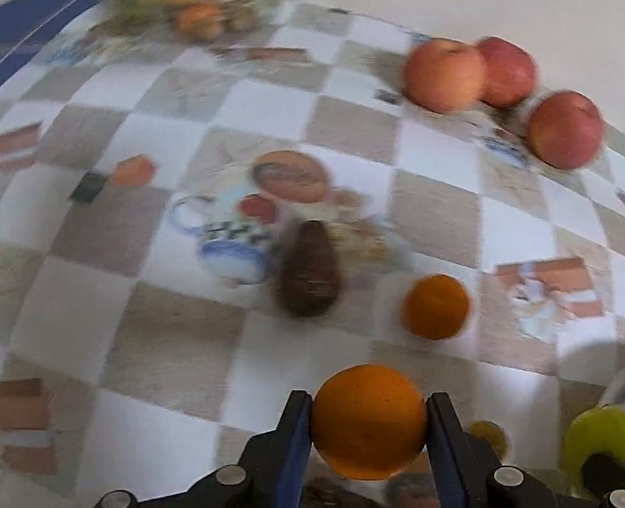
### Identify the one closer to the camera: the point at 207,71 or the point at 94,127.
the point at 94,127

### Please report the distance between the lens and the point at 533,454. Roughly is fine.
18 centimetres

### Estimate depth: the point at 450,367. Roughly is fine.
20 centimetres

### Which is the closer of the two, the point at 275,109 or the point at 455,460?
the point at 455,460

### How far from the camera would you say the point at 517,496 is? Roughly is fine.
6 centimetres

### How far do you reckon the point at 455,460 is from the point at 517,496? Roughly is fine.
2 centimetres

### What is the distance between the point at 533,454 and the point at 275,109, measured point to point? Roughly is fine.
29 centimetres

